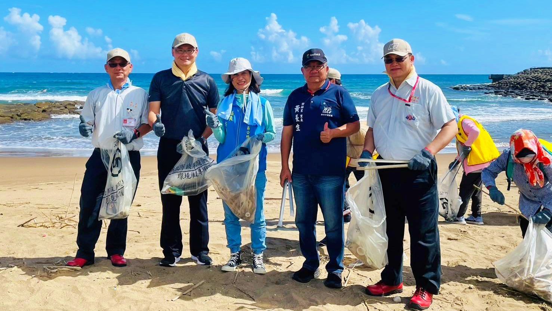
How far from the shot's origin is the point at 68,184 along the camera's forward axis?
7895mm

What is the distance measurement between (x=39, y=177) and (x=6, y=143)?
17.6ft

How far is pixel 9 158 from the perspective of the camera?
405 inches

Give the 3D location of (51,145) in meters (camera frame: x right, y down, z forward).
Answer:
(-6.11, -0.26, 12.48)

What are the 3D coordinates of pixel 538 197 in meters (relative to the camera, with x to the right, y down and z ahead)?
(2.04, 0.33, 3.56)

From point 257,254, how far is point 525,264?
212 cm

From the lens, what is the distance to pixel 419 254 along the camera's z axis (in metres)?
3.28

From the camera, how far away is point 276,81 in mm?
60469

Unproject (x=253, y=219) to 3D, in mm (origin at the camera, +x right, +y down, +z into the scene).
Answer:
(-189, 527, 3797)

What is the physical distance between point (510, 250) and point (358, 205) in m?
2.25

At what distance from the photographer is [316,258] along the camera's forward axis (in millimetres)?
3781

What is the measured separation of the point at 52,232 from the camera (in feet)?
16.4

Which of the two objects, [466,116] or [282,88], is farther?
[282,88]

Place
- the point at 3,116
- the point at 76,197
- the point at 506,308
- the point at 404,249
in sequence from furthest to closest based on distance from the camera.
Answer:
the point at 3,116 > the point at 76,197 > the point at 404,249 > the point at 506,308

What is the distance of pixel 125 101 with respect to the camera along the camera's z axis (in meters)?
3.84

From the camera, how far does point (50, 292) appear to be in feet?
11.4

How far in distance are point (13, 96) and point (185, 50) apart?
36.0m

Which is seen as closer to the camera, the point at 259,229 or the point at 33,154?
the point at 259,229

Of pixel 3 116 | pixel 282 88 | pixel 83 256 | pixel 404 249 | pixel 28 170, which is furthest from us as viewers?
pixel 282 88

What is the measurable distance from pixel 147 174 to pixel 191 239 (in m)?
5.10

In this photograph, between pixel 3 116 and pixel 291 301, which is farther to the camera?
pixel 3 116

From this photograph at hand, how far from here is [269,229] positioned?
5.38 m

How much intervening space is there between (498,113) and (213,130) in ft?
72.5
